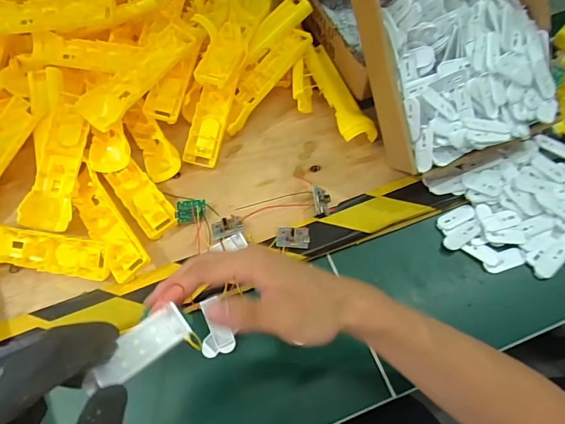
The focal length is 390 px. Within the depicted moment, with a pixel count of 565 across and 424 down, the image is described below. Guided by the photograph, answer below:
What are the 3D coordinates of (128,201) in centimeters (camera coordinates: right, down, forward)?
(-18.3, -1.3, 46.0)

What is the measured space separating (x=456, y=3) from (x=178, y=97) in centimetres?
33.6

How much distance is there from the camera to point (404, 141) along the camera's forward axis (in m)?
0.428

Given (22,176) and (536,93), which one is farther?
(22,176)

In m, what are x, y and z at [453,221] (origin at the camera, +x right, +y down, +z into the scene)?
(0.200, 0.011, 0.460)

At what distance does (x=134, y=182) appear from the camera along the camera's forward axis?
0.472 m

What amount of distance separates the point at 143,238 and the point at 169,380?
15.5 centimetres

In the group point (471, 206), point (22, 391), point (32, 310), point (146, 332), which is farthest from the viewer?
point (471, 206)

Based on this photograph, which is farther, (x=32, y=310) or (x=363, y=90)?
(x=363, y=90)

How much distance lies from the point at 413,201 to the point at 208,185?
0.817ft

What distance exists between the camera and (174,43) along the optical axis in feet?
1.585

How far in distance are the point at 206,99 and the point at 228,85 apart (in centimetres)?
3.4

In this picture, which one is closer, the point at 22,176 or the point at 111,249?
the point at 111,249

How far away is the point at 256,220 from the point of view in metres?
0.460

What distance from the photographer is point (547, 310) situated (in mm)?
444

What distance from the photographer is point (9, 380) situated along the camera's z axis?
154 mm

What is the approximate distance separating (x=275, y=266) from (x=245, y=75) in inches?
12.81

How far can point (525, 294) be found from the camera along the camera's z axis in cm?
44.1

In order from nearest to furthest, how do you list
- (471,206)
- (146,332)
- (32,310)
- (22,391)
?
1. (22,391)
2. (146,332)
3. (32,310)
4. (471,206)

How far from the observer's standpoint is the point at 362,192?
0.466 m

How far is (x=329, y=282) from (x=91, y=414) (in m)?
0.172

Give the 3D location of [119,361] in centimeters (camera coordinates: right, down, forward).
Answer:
(-8.5, 7.8, 20.5)

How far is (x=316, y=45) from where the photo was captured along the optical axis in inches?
21.81
